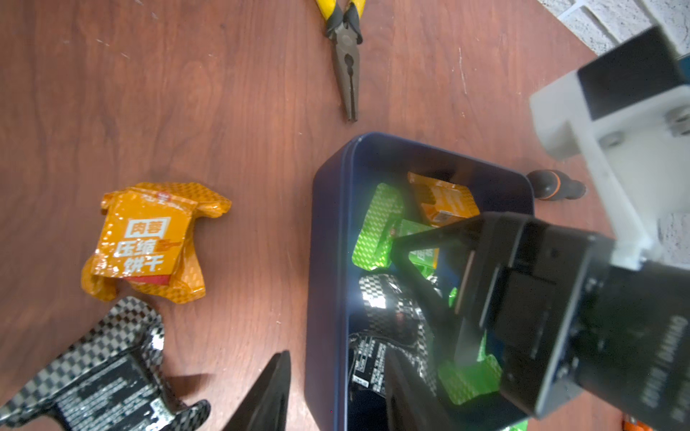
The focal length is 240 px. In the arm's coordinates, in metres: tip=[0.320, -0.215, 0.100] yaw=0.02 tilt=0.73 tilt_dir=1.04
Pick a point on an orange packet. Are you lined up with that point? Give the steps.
Orange packet: at (145, 243)
Where the gripper would land if lowered straight down: (288, 311)
Offset right in the image ≈ -0.080 m
Offset up in the image ≈ 0.043 m
Image right, in the arm's axes = (cos(yaw), sin(yaw)) = (cos(0.02), sin(0.02)) = (1.000, 0.020)
Image up, in the arm's axes = (-sin(yaw), cos(yaw)) = (-0.020, 1.000)
Move = offset right × image right + offset up × image up = -0.080 × (1.000, 0.020) + 0.043 × (-0.020, 1.000) = (-0.081, 0.041) m
Target = tip + move = (0.320, -0.215) + (-0.081, 0.041) = (0.239, -0.174) m
Distance to move = √((-0.081)² + 0.041²) = 0.091 m
Lined up (within 0.02 m)? 0.091 ≥ 0.02, so no
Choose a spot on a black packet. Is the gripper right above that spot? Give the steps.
Black packet: at (89, 377)
Where the gripper would land if lowered straight down: (288, 311)
Offset right in the image ≈ -0.100 m
Offset up in the image ≈ -0.018 m
Image right, in the arm's axes = (cos(yaw), sin(yaw)) = (cos(0.02), sin(0.02)) = (1.000, 0.020)
Image up, in the arm's axes = (-sin(yaw), cos(yaw)) = (-0.020, 1.000)
Move = offset right × image right + offset up × image up = -0.100 × (1.000, 0.020) + (-0.018) × (-0.020, 1.000) = (-0.100, -0.020) m
Target = tip + move = (0.320, -0.215) + (-0.100, -0.020) = (0.220, -0.235) m
Distance to move = √((-0.100)² + (-0.020)²) = 0.102 m
Lined up (within 0.02 m)? 0.102 ≥ 0.02, so no
